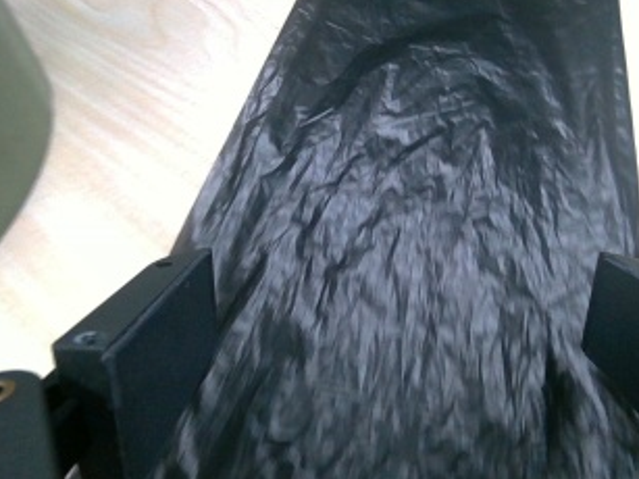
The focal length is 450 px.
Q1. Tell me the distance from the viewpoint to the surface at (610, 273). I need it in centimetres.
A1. around 8cm

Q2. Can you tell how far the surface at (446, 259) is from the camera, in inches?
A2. around 5in

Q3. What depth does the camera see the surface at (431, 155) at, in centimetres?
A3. around 13cm

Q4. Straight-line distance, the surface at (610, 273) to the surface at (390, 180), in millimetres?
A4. around 67mm

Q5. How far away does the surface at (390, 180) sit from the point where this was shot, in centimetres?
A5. around 13cm

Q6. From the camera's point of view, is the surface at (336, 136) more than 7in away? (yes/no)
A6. no

